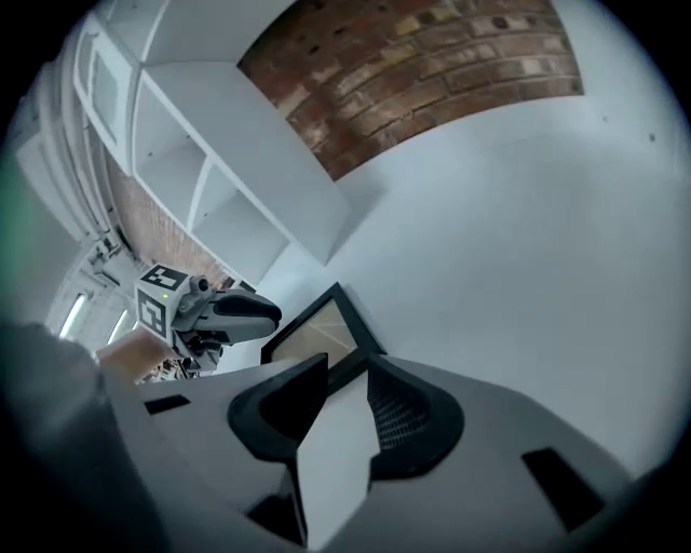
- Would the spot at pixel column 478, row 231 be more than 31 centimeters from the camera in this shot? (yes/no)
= No
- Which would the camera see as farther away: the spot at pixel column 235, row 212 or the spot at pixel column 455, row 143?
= spot at pixel column 235, row 212
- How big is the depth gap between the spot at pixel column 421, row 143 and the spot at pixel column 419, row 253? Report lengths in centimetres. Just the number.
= 8.5
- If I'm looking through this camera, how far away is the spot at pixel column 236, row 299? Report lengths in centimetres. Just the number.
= 21.5
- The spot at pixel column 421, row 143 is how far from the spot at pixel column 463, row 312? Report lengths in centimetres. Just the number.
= 35.3
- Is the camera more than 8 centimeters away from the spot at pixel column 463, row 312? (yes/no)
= Yes
